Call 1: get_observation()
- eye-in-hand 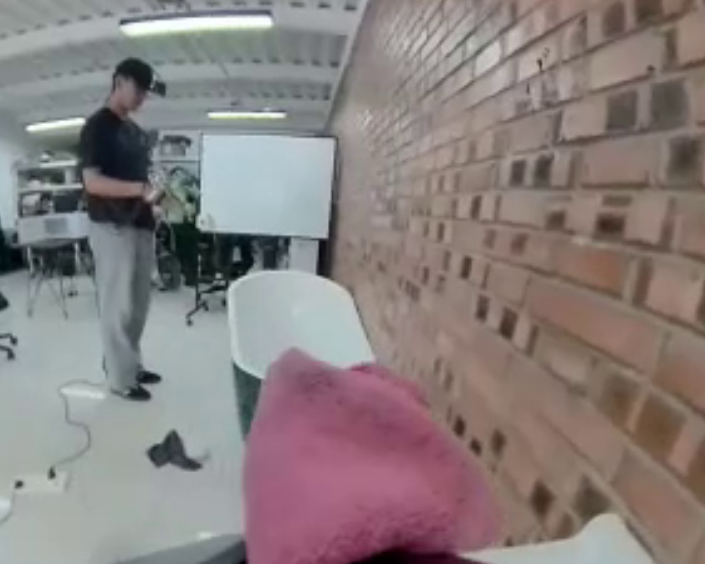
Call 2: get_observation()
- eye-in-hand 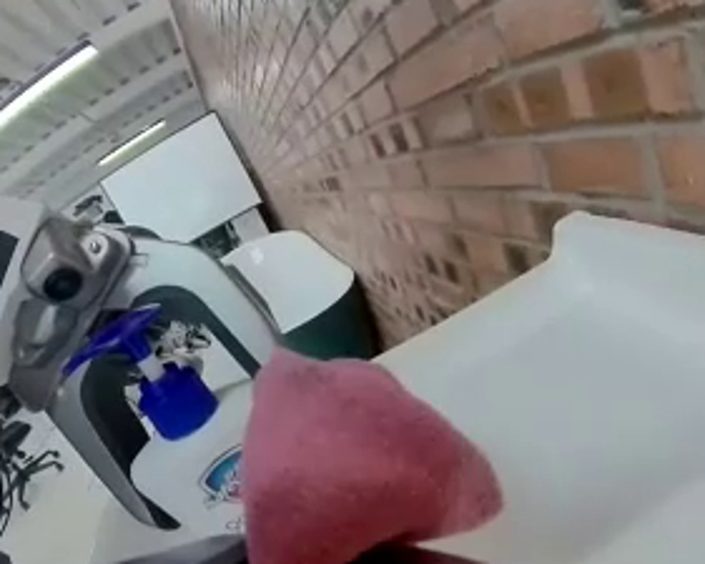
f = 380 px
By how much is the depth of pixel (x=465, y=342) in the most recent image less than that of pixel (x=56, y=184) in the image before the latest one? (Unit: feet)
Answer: 12.9
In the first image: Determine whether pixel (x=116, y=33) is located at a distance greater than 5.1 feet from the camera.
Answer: Yep
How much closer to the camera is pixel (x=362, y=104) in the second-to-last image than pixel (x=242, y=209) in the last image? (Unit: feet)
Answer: 3.1
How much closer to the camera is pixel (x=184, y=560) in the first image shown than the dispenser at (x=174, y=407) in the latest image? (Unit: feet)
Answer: 0.2
